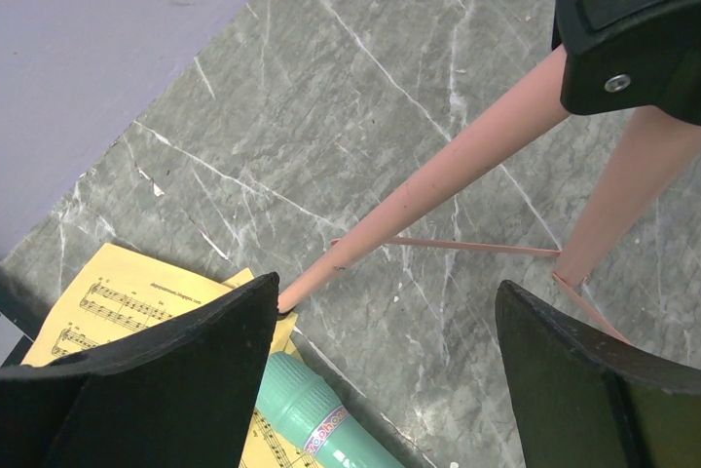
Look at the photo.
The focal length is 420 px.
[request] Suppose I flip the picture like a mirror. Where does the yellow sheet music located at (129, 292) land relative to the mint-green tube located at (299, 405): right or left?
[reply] Right.
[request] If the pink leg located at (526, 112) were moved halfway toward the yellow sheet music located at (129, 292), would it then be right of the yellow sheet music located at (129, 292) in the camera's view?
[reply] Yes.
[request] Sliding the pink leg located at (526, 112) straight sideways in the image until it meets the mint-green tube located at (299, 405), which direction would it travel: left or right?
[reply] Left.
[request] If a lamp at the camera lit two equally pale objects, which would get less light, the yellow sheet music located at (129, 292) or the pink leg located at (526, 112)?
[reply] The yellow sheet music.
